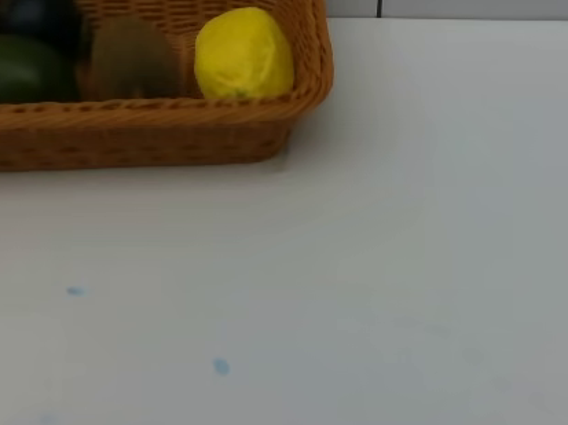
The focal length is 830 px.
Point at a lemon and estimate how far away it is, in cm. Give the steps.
Location: (244, 50)
Opposite edges: (195, 53), (290, 51)
Size in the image = √((290 − 195)² + (53 − 51)²) = 95 px
Actual size ≈ 5.5 cm
Depth = focal length × actual size / size in the image = 830 × 5.5 / 95 = 48.1 cm
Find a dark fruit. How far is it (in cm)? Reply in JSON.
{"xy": [4, 68], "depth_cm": 46.7}
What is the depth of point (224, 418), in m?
0.381
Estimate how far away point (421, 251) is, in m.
0.453
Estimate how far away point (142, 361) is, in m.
0.402
